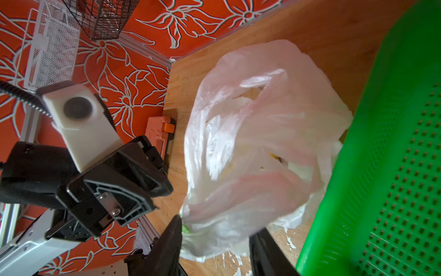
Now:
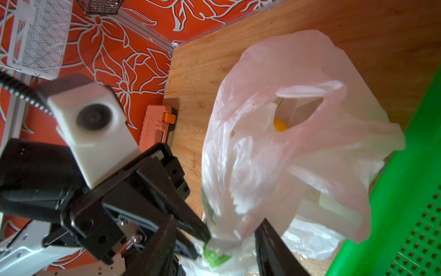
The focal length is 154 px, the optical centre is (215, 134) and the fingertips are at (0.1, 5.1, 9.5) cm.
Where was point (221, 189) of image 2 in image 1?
[198, 165]
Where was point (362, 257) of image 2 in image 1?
[334, 221]
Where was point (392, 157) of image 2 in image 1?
[346, 138]
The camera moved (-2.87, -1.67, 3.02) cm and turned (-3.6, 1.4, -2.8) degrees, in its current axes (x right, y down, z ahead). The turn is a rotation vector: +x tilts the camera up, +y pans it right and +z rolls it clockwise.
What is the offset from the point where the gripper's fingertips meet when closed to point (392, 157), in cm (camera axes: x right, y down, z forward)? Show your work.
Same point in image 1: (346, 138)
Lens distortion: small
Corrected for the turn = (346, 138) rotated by (3.6, -1.4, 2.8) degrees = (339, 135)
Parallax in x = 339 − 392 = -53 px
Pixels from centre = 339 − 215 = 124 px
Depth = (focal length × move right − pixels from centre × move ahead) ÷ parallax = (154 × (-2.87) − 124 × 3.02) ÷ (-53) = (-441.98 − 374.48) ÷ (-53) = -816.46 ÷ (-53) = 15.4 cm
Right of the camera ≈ 17.7 cm
Down from the camera ≈ 2.1 cm
From the fingertips = (right, down, depth) − fingertips = (17.7, 2.1, 15.4) − (0.1, 5.1, 9.5) = (17.6, -3.0, 5.9) cm
Between the fingers? no
